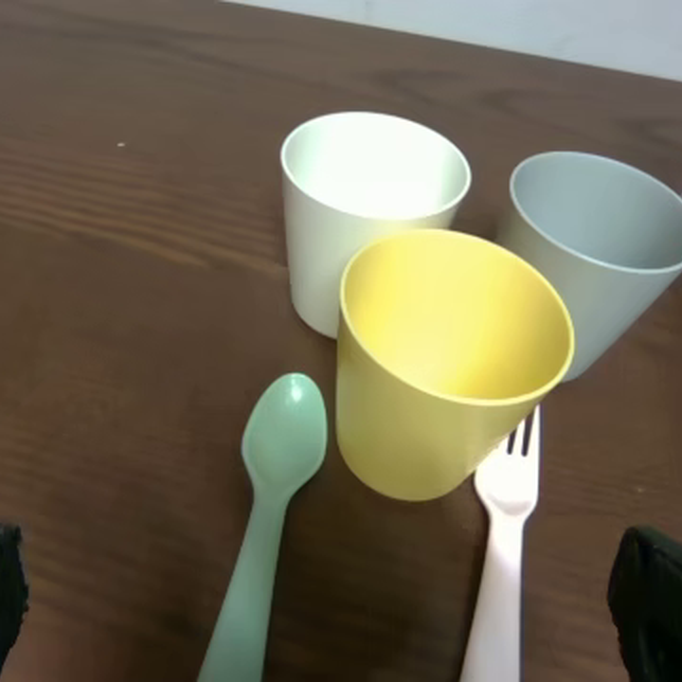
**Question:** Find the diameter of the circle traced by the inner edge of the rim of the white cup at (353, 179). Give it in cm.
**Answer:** 7

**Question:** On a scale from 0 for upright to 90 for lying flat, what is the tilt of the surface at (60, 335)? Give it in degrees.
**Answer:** 90

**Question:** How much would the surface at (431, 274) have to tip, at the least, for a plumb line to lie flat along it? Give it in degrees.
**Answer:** 8

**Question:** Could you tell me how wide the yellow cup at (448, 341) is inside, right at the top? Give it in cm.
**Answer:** 7

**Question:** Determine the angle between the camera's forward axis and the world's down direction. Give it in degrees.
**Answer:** 42

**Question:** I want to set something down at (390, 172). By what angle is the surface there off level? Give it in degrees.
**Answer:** 81

